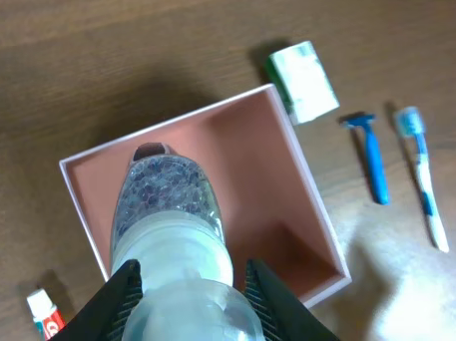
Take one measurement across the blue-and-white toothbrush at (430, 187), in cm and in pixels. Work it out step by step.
True size ~ 19.6 cm
Edge pixels: (405, 109), (449, 247)
Apparent size = sqrt((449 - 405)**2 + (247 - 109)**2) = 145 px
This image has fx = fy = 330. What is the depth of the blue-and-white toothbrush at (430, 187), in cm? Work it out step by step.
Depth = focal length * true size / apparent size = 330 * 19.6 / 145 = 44.6 cm
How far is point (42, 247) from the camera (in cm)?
32.1
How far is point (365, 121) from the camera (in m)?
0.402
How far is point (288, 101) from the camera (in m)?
0.372
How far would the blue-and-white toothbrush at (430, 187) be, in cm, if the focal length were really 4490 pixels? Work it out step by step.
Depth = focal length * true size / apparent size = 4490 * 19.6 / 145 = 606.9 cm
